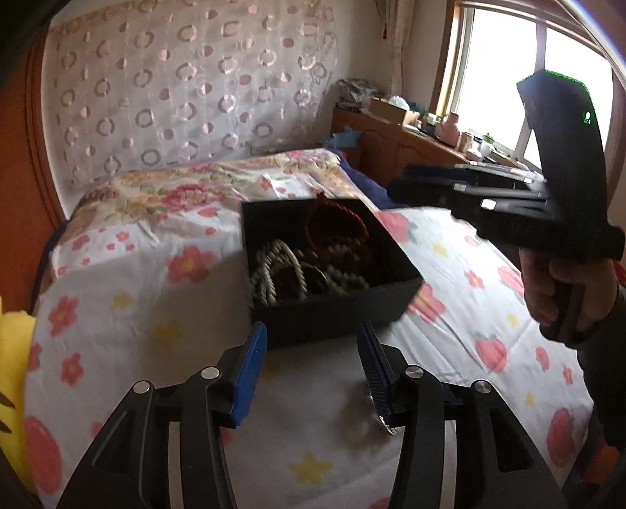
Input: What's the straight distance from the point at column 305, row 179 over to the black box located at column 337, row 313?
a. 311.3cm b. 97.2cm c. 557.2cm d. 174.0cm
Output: b
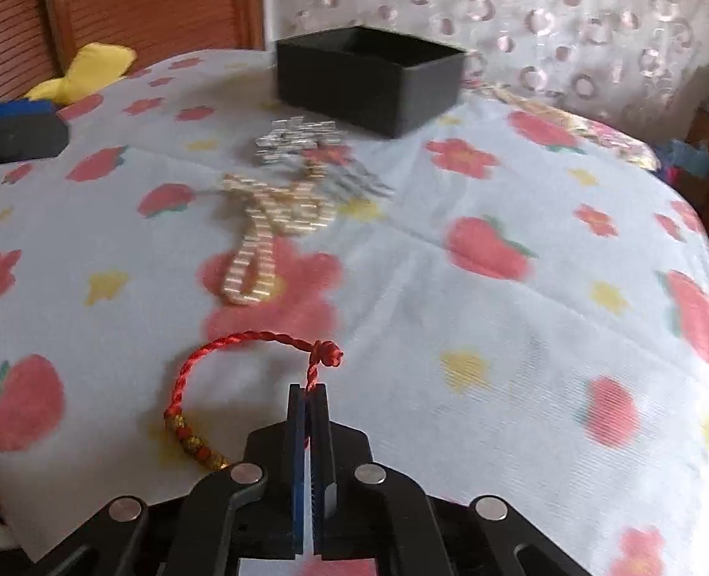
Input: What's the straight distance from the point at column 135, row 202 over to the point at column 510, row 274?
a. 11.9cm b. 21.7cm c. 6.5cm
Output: b
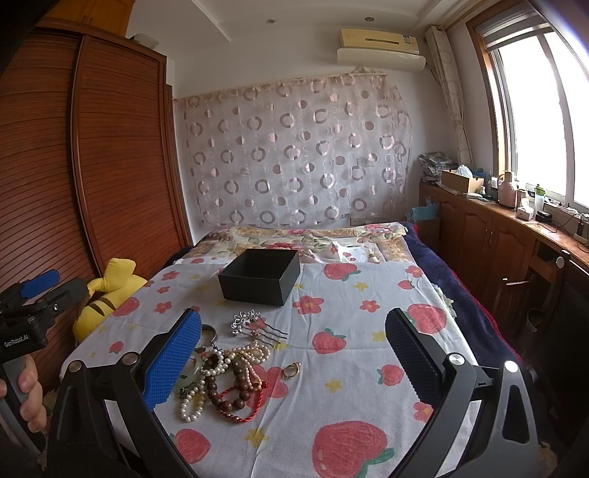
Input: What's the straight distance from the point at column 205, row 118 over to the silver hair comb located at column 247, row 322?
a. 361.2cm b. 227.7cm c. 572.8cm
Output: b
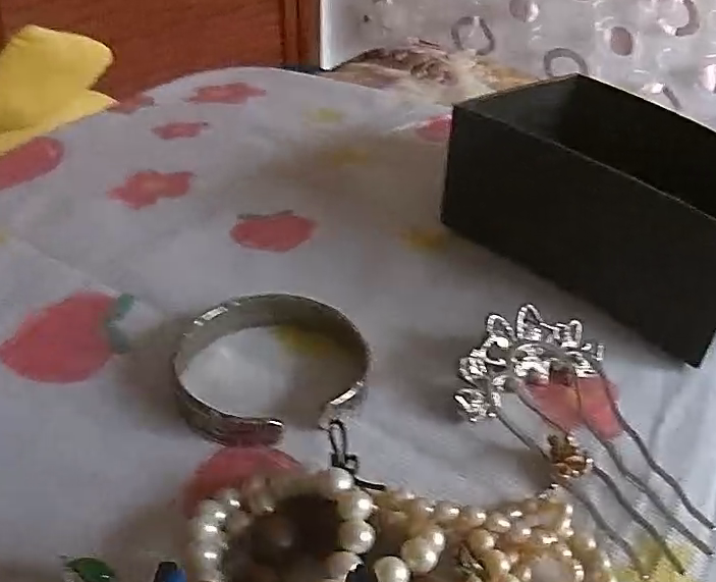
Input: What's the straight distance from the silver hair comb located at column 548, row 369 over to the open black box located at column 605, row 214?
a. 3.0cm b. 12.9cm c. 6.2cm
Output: c
